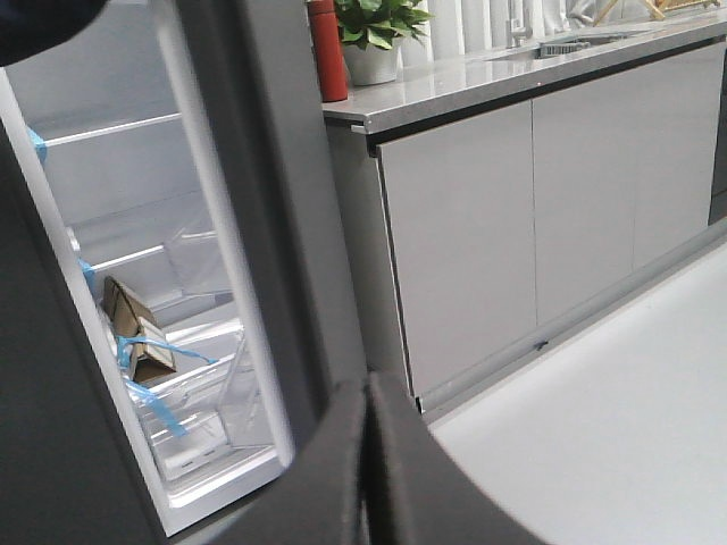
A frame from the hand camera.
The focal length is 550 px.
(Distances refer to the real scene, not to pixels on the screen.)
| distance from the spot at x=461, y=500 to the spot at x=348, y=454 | 19 mm |
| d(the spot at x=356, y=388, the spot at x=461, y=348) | 1394 mm |
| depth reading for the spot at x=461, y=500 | 71 mm |
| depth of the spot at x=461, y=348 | 1464 mm |
